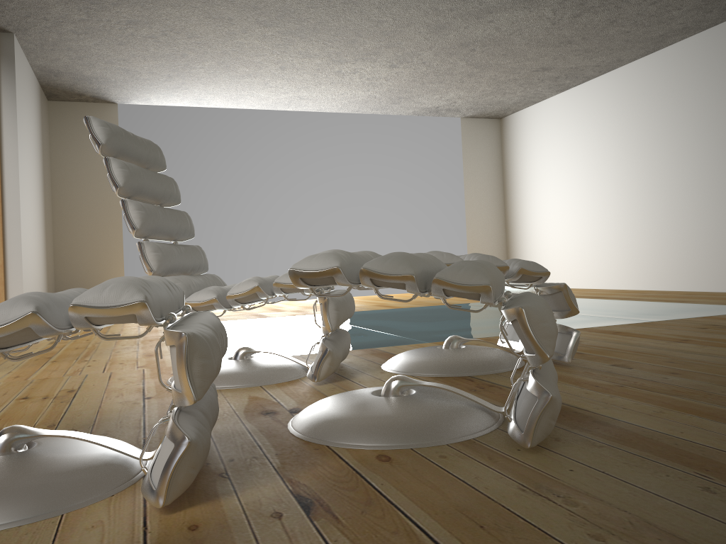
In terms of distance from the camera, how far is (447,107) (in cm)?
832

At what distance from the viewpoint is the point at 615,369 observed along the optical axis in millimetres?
2160

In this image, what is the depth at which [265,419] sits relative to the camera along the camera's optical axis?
167 cm

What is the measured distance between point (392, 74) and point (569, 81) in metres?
2.20

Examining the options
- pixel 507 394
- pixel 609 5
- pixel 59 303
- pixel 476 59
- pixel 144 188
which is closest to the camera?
pixel 59 303

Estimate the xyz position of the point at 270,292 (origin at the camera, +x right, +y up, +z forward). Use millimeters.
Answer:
(-329, -139, 2238)

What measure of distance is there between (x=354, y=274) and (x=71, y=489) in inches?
28.1

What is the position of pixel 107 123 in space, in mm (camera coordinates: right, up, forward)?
(-915, 464, 2250)

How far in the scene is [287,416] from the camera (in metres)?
1.69

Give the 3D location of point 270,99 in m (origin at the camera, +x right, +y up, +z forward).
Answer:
(-1.11, 1.84, 7.53)

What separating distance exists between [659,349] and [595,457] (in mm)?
1524

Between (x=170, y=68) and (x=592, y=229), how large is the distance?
501cm

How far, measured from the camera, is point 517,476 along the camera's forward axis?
114 cm

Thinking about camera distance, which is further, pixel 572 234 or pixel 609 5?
pixel 572 234

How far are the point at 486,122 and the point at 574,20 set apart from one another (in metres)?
3.63

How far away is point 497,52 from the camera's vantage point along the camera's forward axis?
6228 millimetres

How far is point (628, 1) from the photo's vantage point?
511cm

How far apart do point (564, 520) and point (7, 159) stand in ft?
17.7

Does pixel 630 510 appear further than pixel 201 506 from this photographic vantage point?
No

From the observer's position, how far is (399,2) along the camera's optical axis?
16.2ft

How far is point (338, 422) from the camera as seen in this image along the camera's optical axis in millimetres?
1452

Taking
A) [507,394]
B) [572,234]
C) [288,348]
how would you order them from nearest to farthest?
[507,394] → [288,348] → [572,234]

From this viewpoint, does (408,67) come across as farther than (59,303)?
Yes
